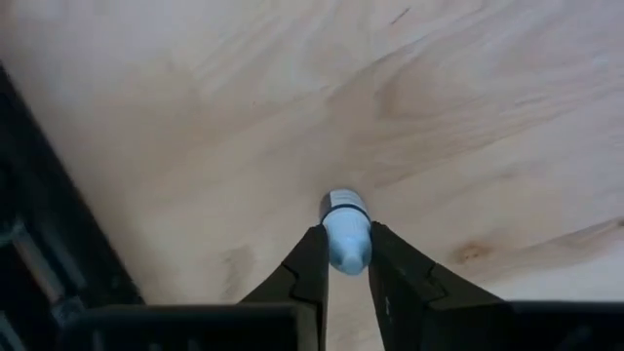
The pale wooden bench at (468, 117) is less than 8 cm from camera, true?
No
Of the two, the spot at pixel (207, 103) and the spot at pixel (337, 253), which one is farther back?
The spot at pixel (207, 103)
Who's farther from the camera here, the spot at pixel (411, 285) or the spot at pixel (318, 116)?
The spot at pixel (318, 116)
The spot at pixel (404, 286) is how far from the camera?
6.7 cm
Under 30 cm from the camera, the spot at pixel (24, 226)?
Yes
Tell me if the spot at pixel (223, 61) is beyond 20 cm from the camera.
No
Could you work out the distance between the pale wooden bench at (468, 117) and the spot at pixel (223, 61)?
9.8 cm
